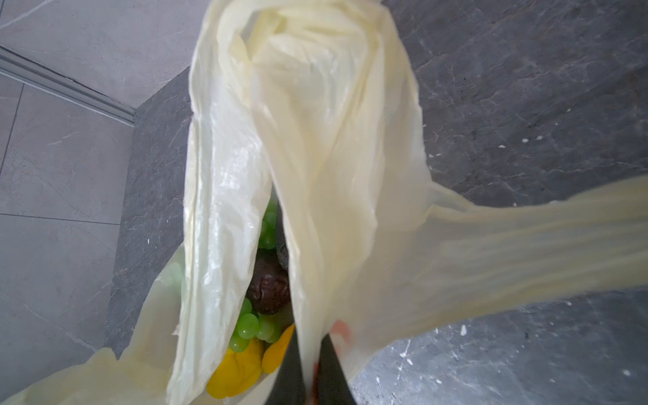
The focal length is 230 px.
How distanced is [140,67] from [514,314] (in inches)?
28.05

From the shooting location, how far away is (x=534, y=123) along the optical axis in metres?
0.165

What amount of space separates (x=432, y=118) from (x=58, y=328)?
2.548ft

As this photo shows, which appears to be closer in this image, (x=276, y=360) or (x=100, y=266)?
(x=276, y=360)

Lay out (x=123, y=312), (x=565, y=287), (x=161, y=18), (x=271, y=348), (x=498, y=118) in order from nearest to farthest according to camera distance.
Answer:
(x=565, y=287) → (x=498, y=118) → (x=271, y=348) → (x=161, y=18) → (x=123, y=312)

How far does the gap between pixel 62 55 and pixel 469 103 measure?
2.412 ft

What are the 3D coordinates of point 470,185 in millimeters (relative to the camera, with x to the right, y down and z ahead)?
(127, -13, 179)

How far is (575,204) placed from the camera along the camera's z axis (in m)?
0.148

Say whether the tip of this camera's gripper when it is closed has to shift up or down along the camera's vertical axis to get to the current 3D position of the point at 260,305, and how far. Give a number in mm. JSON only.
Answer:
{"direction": "down", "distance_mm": 40}

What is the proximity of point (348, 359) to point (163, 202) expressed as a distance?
0.419 metres

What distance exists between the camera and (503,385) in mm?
152

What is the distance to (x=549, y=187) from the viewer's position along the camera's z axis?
156 millimetres

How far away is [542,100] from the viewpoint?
165 mm

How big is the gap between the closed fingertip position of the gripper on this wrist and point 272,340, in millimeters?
144

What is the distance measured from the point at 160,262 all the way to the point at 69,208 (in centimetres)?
32.2

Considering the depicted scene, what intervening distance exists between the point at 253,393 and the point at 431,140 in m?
0.268

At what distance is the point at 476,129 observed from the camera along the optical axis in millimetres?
184

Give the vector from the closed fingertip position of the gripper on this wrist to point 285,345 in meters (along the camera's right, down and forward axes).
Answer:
(-0.020, 0.067, 0.104)

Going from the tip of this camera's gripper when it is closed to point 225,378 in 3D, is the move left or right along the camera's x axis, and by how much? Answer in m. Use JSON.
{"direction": "left", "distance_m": 0.073}

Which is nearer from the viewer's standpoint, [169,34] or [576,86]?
[576,86]

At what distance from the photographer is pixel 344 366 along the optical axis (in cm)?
18.6

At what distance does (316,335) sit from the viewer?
0.078 meters

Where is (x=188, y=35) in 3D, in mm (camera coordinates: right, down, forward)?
(-231, -298, 432)

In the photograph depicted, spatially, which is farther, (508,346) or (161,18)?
(161,18)

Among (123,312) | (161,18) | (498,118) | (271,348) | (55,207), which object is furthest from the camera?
(55,207)

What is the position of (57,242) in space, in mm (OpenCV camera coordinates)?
(-557, 81, 500)

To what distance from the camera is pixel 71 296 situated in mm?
507
